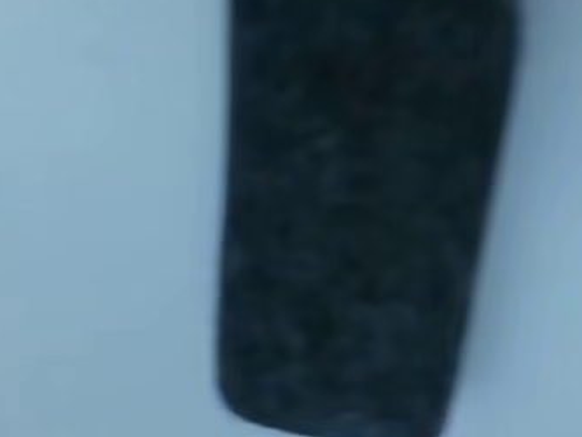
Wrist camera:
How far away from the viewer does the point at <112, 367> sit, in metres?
roughly 0.263m
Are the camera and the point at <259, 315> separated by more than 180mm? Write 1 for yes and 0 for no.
1
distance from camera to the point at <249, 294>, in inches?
roughly 9.2in
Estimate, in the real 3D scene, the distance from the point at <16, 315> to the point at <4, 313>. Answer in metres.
roughly 0.003m
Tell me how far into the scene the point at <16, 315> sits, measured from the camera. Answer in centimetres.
roughly 25.7cm
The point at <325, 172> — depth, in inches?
roughly 8.4in
